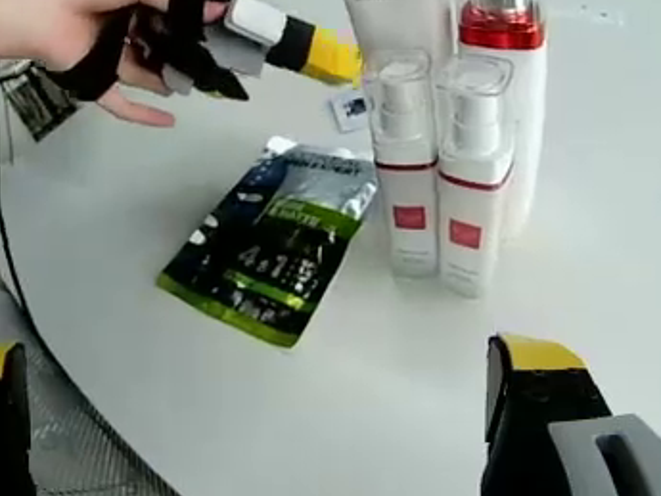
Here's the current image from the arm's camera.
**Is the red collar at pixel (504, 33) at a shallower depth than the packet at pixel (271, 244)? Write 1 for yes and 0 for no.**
1

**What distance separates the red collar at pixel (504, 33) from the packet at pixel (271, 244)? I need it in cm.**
18.5

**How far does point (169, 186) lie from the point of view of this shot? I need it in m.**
0.334

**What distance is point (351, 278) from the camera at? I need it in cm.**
23.5

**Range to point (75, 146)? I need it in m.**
0.443

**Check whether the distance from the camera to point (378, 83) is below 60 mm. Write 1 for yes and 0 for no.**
0

